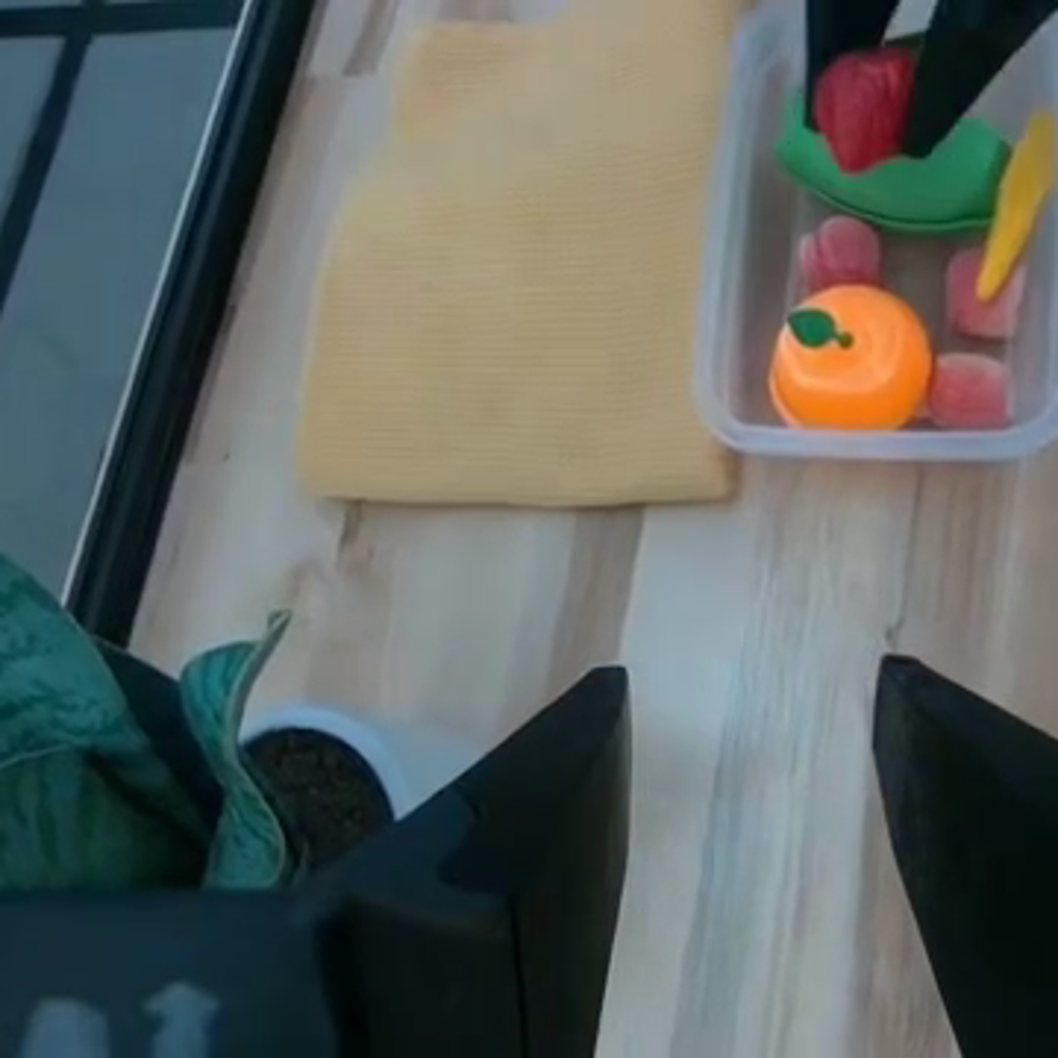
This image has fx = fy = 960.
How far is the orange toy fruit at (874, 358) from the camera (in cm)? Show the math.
True size: about 5.0 cm
Edge pixels: (774, 358), (930, 358)
Size in pixels = 930 - 774 = 156 px
Depth = focal length * true size / size in pixels = 960 * 5.0 / 156 = 30.8 cm
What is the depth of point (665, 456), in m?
0.350
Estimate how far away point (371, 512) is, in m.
0.398
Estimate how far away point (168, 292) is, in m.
0.442
